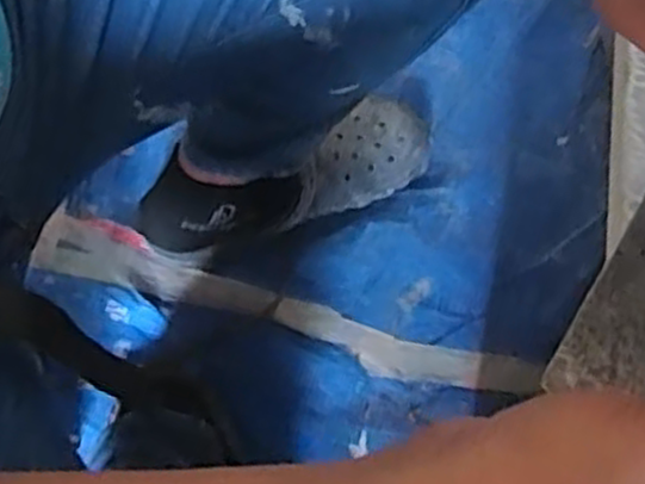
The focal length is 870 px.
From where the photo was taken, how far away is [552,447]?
0.23m

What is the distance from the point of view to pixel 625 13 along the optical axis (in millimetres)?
223

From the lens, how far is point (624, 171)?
11.01 inches

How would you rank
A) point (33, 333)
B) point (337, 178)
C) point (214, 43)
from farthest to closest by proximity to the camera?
point (337, 178) > point (214, 43) > point (33, 333)

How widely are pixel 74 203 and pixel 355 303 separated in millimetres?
283

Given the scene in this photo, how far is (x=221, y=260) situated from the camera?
79.6 centimetres

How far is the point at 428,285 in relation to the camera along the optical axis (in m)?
0.80

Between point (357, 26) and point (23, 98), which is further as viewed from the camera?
point (357, 26)

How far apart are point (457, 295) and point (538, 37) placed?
290 mm

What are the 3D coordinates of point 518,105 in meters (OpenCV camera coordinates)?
(0.196, -0.137, 0.851)

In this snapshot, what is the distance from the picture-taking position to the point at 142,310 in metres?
0.80

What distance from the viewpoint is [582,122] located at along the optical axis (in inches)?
32.94

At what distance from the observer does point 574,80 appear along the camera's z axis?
852mm

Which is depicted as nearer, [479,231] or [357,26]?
[357,26]

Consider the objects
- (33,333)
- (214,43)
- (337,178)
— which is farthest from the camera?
(337,178)

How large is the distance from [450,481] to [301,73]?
35.6cm

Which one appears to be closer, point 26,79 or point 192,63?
point 26,79

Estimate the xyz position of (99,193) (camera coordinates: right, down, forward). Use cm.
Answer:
(-20.9, -4.7, 84.7)

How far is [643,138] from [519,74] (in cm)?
60.5

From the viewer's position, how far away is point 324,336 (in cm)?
79.1

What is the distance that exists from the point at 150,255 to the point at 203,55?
0.37 m

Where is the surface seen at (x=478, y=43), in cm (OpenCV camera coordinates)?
(16.2, -20.7, 88.1)

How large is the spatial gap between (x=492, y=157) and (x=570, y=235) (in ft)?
0.35
